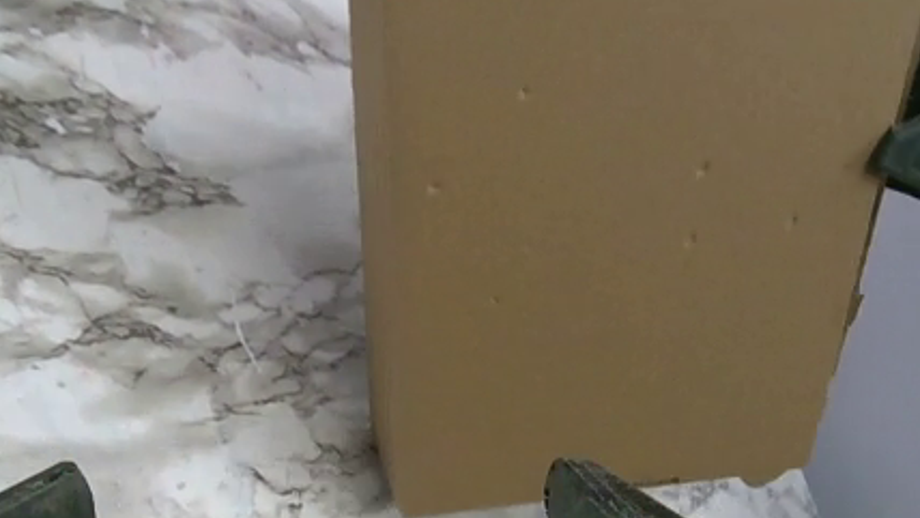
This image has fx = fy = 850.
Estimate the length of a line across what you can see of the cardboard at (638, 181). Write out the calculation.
Physical size ≈ 18.3 cm
Endpoints: (360, 181), (873, 181)
Apparent size = 873 − 360 = 513 px
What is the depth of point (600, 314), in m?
0.303
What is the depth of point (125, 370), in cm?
32.6
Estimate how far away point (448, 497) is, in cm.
34.5
